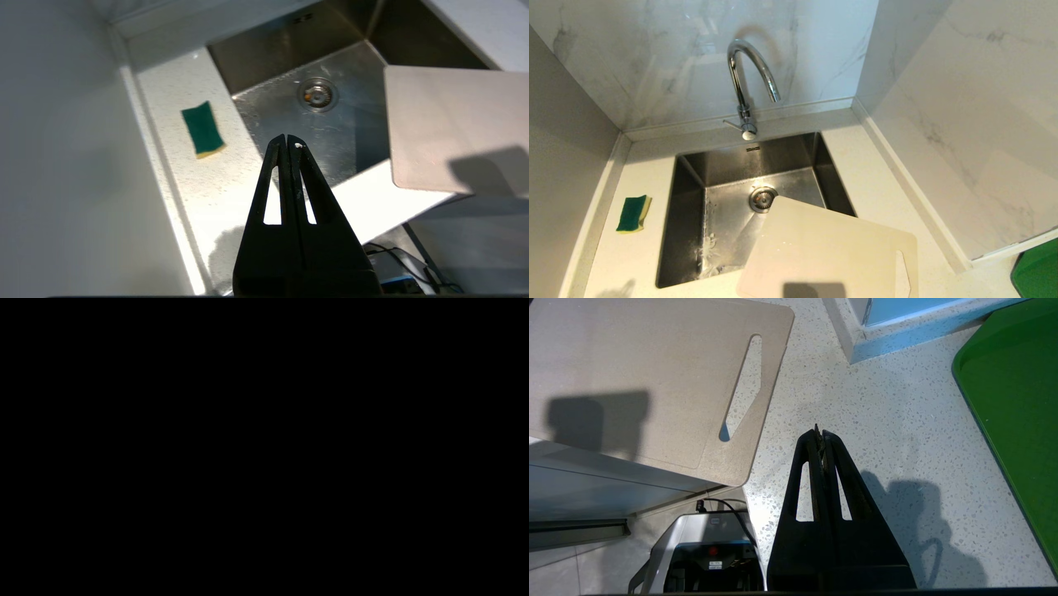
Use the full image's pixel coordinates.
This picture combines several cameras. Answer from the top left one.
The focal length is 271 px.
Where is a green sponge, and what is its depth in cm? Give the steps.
Position in the image: (203, 128)
Edges: (190, 134), (216, 124)
Apparent size = sqrt((216 - 190)^2 + (134 - 124)^2) = 28 px
True size ≈ 5.0 cm
Distance from the camera = focal length * true size / apparent size = 271 * 5.0 / 28 = 48.4 cm
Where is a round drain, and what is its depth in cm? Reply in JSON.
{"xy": [317, 95], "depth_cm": 79.4}
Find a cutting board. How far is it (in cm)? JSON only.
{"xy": [451, 124], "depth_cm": 47.7}
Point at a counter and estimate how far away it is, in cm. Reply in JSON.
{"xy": [197, 186], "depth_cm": 46.1}
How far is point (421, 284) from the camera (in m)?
0.935
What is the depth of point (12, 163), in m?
0.175
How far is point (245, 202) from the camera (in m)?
0.449
